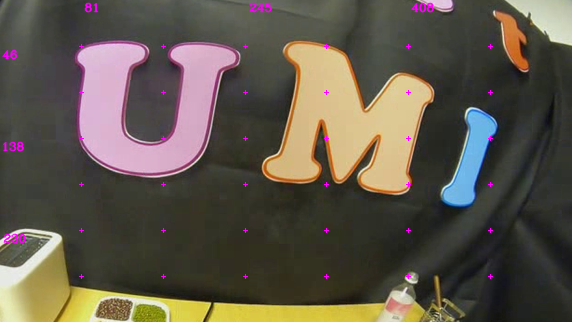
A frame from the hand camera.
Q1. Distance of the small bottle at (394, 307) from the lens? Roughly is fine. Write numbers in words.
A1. Five hundred twenty-four millimetres.

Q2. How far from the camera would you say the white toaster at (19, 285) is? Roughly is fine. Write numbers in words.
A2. Two hundred sixty-one millimetres.

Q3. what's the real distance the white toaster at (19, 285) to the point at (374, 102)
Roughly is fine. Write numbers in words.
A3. Seven hundred eighteen millimetres.

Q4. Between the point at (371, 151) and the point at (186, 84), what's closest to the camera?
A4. The point at (186, 84).

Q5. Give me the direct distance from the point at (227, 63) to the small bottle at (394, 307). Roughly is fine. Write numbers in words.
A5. Six hundred twenty-eight millimetres.

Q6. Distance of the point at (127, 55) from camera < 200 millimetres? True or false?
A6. False.

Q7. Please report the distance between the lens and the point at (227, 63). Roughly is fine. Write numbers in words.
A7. Five hundred two millimetres.

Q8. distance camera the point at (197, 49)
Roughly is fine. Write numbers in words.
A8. Four hundred eighty-five millimetres.

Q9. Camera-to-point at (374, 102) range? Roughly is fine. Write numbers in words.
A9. Five hundred seventy-six millimetres.

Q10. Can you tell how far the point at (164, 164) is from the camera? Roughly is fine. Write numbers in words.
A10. Five hundred four millimetres.

